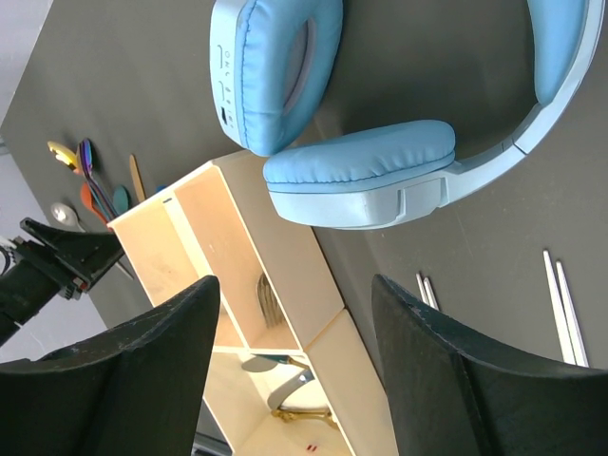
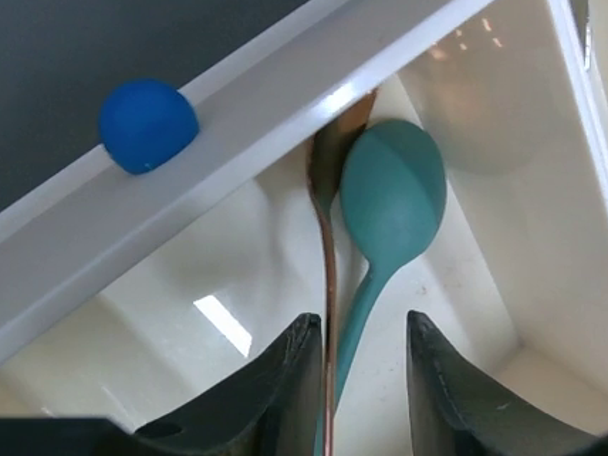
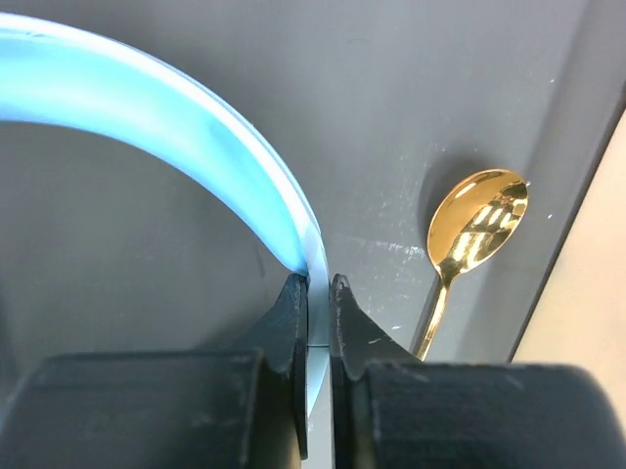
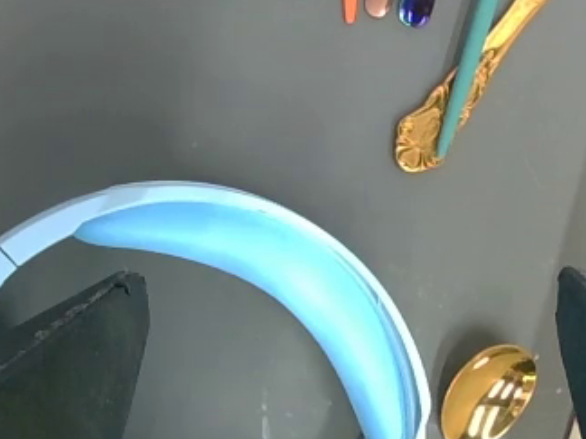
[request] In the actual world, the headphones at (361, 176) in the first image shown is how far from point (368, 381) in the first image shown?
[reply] Around 0.240 m.
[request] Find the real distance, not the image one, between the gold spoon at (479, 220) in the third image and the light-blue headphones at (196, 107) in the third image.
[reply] Somewhere around 0.116 m.
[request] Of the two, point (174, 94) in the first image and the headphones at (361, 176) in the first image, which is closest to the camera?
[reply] Going with the headphones at (361, 176) in the first image.
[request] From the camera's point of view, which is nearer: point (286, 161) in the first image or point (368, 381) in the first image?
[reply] Point (286, 161) in the first image is in front.
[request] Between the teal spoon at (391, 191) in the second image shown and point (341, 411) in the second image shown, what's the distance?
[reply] 0.086 m
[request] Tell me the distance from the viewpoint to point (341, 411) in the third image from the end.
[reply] Somewhere near 0.199 m.
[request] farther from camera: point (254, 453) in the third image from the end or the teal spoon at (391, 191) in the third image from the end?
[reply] The teal spoon at (391, 191) in the third image from the end is further away.
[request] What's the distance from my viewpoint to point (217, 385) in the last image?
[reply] The camera is 0.287 m from point (217, 385) in the last image.
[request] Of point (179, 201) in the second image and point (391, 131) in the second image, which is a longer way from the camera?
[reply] Point (391, 131) in the second image is the more distant one.
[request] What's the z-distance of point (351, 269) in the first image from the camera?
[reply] The camera is 0.334 m from point (351, 269) in the first image.
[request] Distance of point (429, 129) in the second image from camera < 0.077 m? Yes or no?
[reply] No.
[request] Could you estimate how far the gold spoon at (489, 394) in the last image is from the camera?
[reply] 0.293 m or so.
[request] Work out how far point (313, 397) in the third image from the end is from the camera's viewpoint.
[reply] 0.125 m from the camera.
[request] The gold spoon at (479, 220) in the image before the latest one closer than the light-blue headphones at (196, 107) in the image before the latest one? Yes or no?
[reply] No.
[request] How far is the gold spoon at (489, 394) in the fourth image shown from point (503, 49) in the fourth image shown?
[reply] Around 0.151 m.
